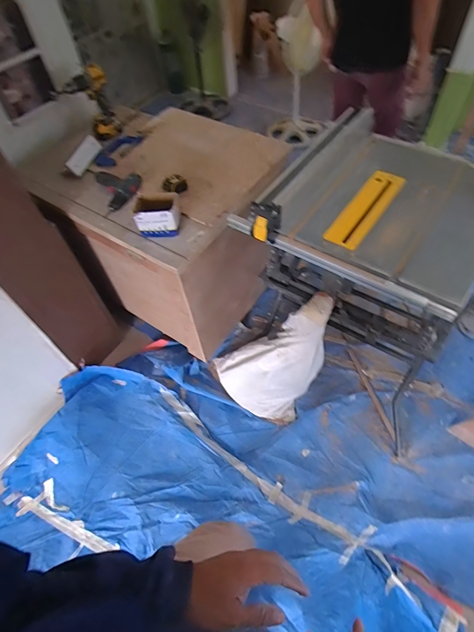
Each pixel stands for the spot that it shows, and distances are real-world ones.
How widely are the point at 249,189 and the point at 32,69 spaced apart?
1046 mm

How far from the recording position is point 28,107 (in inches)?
61.80

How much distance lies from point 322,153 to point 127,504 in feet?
4.822

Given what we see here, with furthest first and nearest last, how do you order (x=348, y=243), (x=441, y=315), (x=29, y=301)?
(x=29, y=301) → (x=348, y=243) → (x=441, y=315)

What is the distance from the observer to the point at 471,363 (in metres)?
1.748

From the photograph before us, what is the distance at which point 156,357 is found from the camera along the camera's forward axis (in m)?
1.812

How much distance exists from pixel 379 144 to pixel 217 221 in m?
0.621

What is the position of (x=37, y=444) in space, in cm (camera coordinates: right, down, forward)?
(-87.6, 56.4, 159.8)

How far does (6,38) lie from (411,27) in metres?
1.692

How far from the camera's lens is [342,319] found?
1.175m

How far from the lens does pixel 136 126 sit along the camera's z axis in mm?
1803

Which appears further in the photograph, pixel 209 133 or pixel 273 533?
pixel 209 133

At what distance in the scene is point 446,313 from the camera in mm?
881

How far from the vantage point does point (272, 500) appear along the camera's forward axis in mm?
1402

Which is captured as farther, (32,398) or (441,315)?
(32,398)

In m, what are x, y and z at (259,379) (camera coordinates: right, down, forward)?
(0.089, 0.255, 1.454)

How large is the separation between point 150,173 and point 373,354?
130.4cm

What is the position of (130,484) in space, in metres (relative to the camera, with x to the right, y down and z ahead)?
(-0.443, 0.699, 1.508)

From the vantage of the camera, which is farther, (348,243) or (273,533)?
(273,533)

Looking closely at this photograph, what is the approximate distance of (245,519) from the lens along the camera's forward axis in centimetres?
137.9

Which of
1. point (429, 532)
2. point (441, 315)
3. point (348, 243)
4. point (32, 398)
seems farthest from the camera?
point (32, 398)

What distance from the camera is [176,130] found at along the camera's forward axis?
1541 millimetres

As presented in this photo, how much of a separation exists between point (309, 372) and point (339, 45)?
166.0 centimetres
